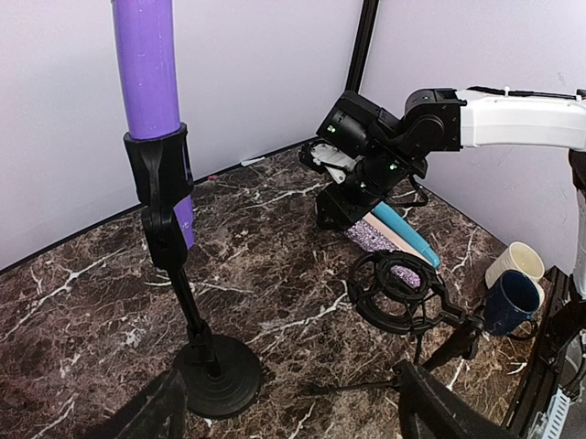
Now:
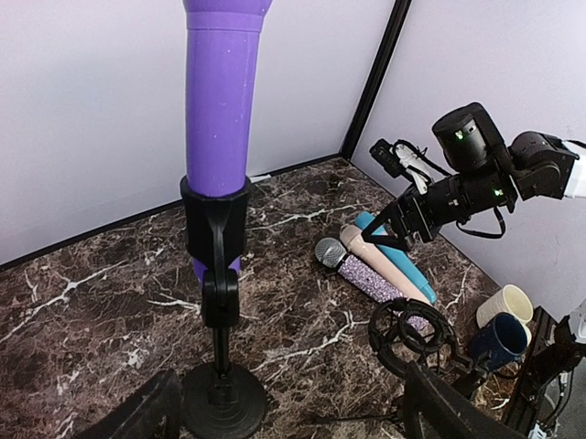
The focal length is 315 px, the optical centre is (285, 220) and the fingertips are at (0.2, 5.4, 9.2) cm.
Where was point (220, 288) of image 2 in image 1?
[155, 223]
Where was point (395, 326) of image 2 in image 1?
[372, 275]
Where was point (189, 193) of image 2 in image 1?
[128, 139]
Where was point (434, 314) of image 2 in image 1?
[417, 262]
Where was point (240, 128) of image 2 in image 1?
[162, 74]
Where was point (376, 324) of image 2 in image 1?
[354, 275]
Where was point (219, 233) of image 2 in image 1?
[154, 171]
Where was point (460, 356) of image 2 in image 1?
[451, 306]
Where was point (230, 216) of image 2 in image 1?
[163, 155]
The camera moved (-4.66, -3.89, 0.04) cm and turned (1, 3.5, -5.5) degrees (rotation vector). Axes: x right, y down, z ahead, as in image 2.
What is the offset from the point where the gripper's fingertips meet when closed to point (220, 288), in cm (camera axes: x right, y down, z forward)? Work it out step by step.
In image 1: (155, 223)
Lens distortion: small
Without the rotation = (155, 223) rotated by (-1, -3.5, 5.5) degrees = (132, 215)
Parallax in x = 132 - 220 = -88 px
Pixels from centre = 132 - 285 = -153 px
Depth = (focal length * move right - pixels from centre * move ahead) / parallax = (315 * (-4.66) - (-153) * 0.04) / (-88) = (-1467.9 - (-6.12)) / (-88) = -1461.78 / (-88) = 16.6 cm
Right of the camera = (x - centre x) * depth / focal length = (220 - 285) * 16.6 / 315 = -3.4 cm
Down from the camera = (y - centre y) * depth / focal length = (288 - 220) * 16.6 / 315 = 3.6 cm
Offset = (right, down, depth) - fingertips = (-3.4, 3.6, 16.6) - (0.2, 5.4, 9.2) = (-3.6, -1.8, 7.4) cm
Between the fingers? no
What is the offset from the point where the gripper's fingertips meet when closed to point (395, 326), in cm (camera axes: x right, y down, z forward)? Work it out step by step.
In image 1: (372, 275)
Lens distortion: too large to triangulate
Depth by eye ~ 27.0 cm
Right of the camera ~ 10.3 cm
Down from the camera ~ 9.8 cm
Offset = (right, down, depth) - fingertips = (10.3, 9.8, 27.0) - (0.2, 5.4, 9.2) = (10.1, 4.4, 17.8) cm
Between the fingers? no
